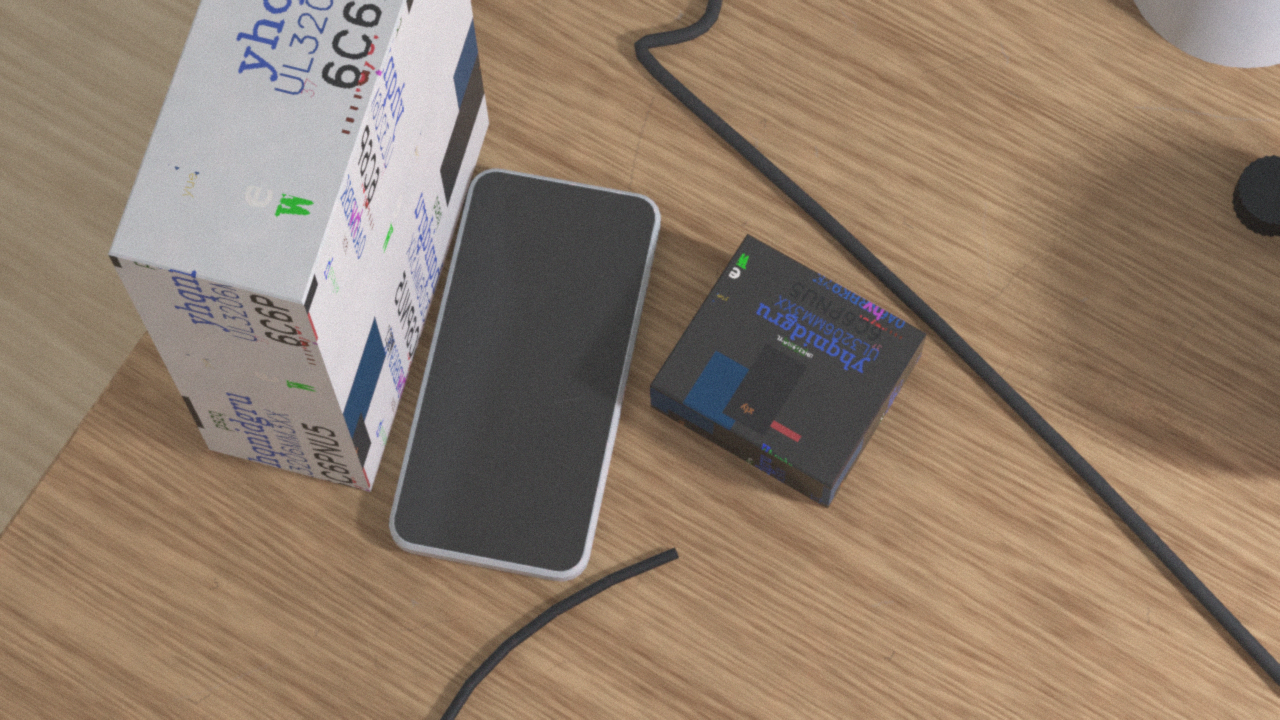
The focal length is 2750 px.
i need the depth for the surface at (1241, 137)
106.3cm
i need the depth for the surface at (9, 45)
202.6cm
i need the depth for the surface at (521, 432)
101.8cm
i need the depth for the surface at (426, 11)
90.2cm
i need the depth for the phone at (526, 375)
102.5cm
